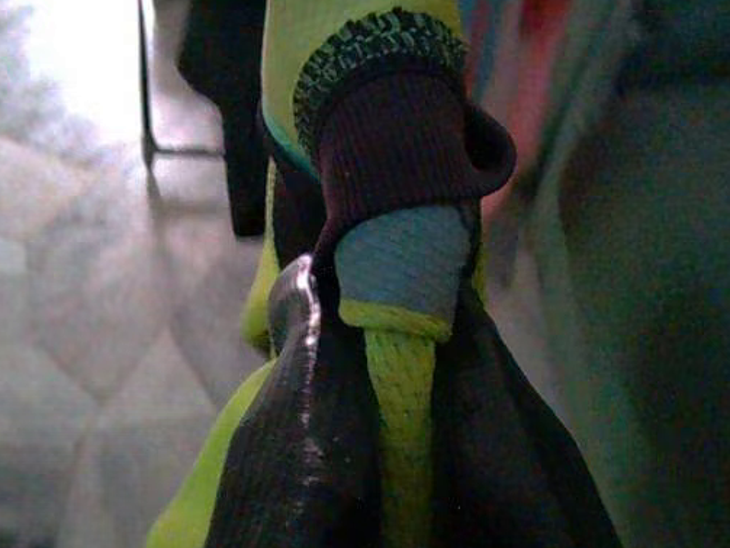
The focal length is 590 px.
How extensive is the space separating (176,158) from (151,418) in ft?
1.745

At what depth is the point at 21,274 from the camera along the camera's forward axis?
880mm

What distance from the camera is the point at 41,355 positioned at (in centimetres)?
80.4

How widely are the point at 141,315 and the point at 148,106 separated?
0.393 meters

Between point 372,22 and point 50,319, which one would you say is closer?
point 372,22

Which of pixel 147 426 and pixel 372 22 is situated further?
pixel 147 426

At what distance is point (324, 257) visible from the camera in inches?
2.76

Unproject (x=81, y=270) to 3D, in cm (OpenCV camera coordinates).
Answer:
(-44.5, -0.6, 89.9)

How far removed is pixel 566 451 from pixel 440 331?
0.018 metres

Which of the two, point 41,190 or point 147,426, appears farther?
point 41,190

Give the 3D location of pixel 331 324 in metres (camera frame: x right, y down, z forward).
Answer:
(-0.004, 0.006, 0.066)

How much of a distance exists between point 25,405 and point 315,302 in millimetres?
842

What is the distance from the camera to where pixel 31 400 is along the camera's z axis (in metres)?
0.766

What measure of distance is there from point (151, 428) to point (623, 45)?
2.403 feet

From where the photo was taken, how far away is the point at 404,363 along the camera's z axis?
6.4cm

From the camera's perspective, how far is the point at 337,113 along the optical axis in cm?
7.2

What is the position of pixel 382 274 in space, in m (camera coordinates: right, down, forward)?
(0.002, 0.000, 0.065)

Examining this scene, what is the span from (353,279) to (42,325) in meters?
0.900

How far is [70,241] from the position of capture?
0.934 m

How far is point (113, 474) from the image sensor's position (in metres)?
0.723

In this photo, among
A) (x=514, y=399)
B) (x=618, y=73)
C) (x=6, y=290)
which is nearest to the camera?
(x=514, y=399)

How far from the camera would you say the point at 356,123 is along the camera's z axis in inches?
2.76

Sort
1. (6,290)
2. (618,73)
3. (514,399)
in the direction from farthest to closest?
(6,290)
(618,73)
(514,399)
